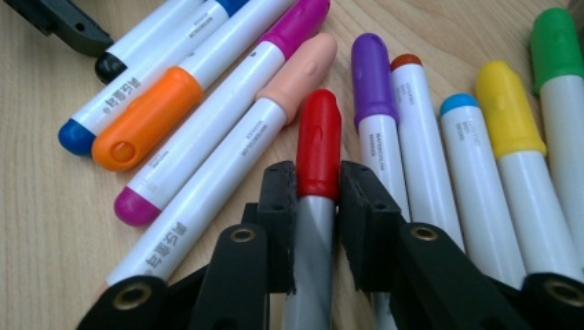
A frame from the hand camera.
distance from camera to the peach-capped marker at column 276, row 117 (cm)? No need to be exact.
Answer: 12 centimeters or so.
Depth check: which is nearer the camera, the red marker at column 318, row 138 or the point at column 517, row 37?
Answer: The red marker at column 318, row 138 sits closer.
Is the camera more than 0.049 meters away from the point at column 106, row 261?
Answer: yes
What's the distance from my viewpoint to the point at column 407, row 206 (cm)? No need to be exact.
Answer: It's about 10 centimeters away.
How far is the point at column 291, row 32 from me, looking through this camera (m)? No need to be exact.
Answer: That's 0.13 meters.
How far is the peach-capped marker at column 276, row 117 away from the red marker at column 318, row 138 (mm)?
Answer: Best guess: 29 millimeters.
